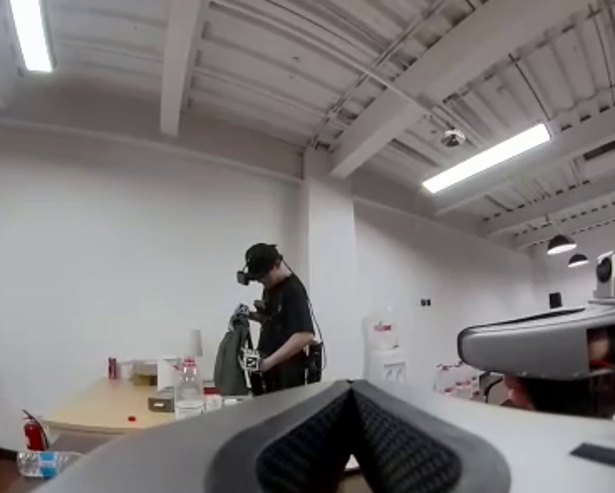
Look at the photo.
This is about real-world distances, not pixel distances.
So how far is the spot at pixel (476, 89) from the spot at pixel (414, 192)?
Roughly 170 centimetres in a straight line.

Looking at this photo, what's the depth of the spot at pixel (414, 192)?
About 318 centimetres.

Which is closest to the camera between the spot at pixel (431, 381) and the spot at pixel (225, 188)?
The spot at pixel (225, 188) is the nearer one.

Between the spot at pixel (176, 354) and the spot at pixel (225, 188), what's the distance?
Approximately 134 centimetres.

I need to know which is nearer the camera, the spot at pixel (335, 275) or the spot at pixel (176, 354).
The spot at pixel (176, 354) is nearer the lens.

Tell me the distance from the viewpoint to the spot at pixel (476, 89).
The spot at pixel (476, 89) sits about 158 centimetres away.

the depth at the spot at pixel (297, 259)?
Maybe 223 centimetres.

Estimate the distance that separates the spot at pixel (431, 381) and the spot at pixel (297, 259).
220 centimetres

